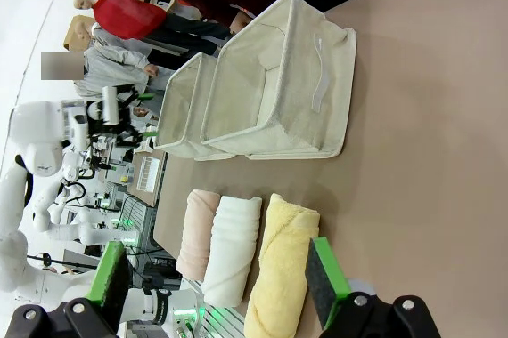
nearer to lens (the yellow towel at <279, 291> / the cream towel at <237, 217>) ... The yellow towel
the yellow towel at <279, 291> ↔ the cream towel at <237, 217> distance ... 0.180 m
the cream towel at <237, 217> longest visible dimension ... 0.202 m
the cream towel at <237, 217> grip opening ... 0.078 m
